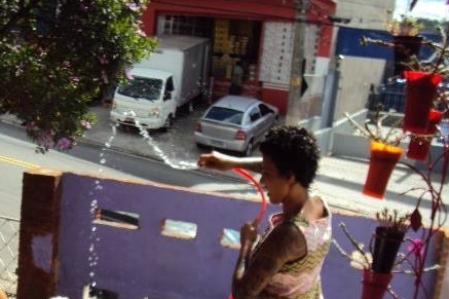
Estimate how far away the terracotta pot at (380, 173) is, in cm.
315.2
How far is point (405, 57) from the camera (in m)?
3.26
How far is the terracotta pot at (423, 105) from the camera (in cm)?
295.7
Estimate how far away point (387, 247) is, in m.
3.21
